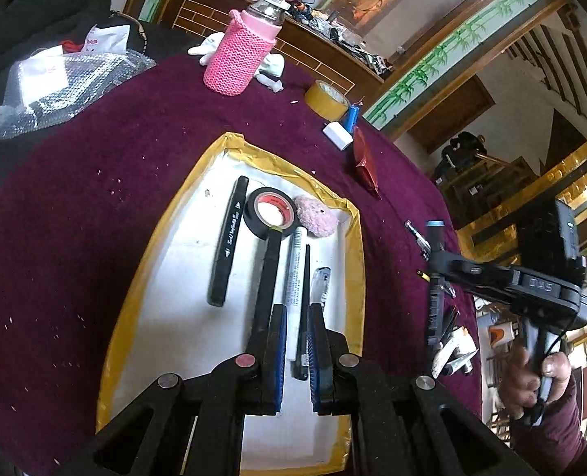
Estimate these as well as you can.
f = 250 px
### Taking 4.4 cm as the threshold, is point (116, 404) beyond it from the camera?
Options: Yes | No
Yes

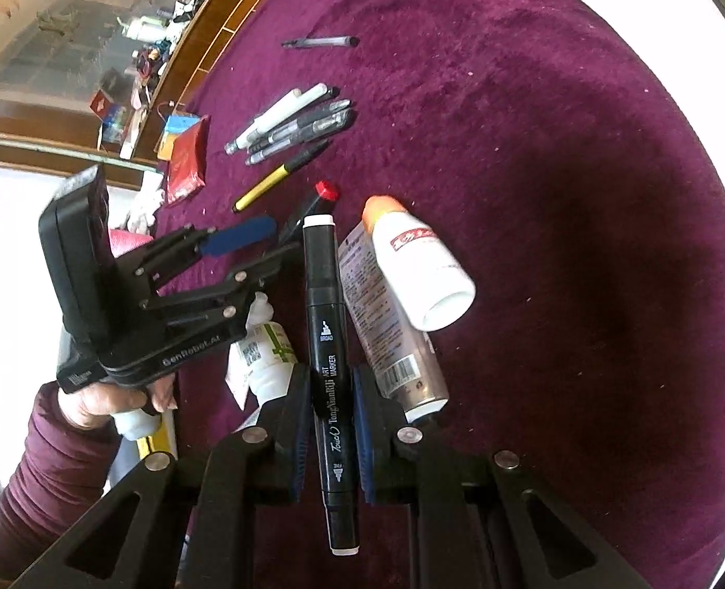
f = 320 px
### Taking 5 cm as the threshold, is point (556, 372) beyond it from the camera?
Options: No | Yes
Yes

